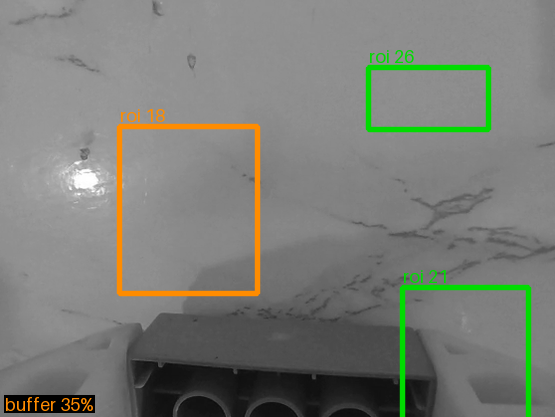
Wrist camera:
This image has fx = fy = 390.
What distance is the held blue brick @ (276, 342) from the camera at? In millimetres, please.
85
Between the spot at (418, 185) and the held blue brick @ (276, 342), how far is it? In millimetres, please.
49
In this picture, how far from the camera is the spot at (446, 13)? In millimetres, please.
84
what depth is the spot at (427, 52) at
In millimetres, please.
86
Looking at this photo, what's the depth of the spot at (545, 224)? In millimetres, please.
91
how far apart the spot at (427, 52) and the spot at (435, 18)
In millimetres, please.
7
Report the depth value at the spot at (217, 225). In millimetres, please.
100
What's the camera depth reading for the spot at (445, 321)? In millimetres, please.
98
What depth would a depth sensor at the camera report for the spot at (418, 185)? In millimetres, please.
92
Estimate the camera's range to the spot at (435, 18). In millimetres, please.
85
